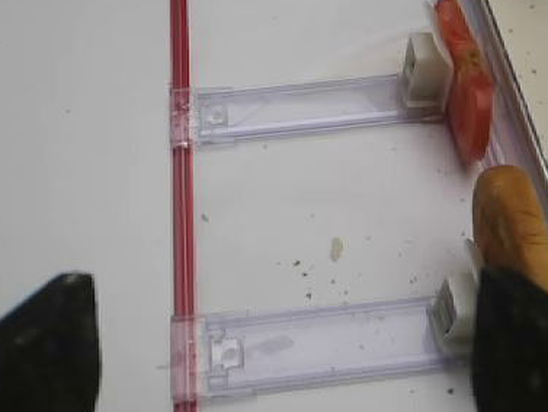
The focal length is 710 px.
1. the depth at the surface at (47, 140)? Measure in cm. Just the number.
40.3
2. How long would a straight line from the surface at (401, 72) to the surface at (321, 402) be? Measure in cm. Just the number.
19.6
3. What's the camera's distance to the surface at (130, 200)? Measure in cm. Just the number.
38.1
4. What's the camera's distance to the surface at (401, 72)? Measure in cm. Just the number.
41.4
